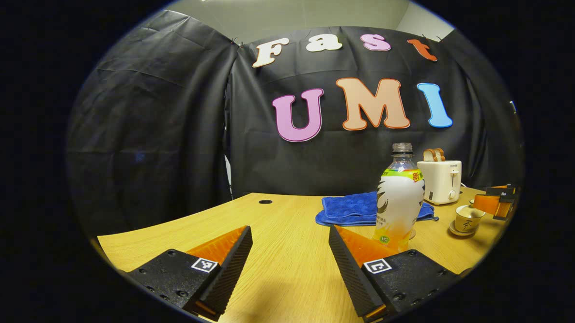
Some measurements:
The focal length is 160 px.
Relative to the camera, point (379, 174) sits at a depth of 703 millimetres.
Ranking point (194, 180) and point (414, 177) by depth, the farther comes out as point (194, 180).
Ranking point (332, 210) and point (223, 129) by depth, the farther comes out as point (223, 129).
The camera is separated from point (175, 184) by 622 millimetres.
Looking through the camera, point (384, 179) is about 166 millimetres away.
